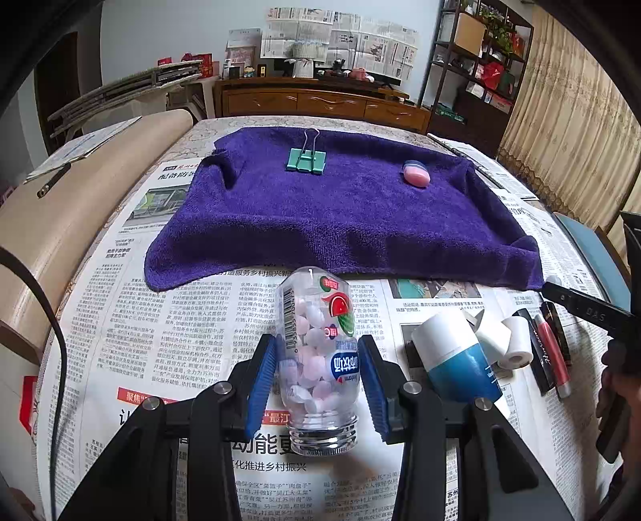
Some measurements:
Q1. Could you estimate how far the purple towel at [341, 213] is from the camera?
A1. 0.217 m

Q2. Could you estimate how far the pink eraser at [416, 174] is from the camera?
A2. 0.266 m

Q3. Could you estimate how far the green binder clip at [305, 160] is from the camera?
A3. 0.259 m

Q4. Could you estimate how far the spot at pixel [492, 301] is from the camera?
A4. 0.176 m

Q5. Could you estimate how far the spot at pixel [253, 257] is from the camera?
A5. 0.165 m

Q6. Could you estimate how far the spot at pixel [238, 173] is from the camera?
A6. 0.233 m

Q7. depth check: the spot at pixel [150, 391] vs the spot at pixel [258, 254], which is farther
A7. the spot at pixel [258, 254]

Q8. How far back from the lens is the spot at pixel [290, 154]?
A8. 0.258 m

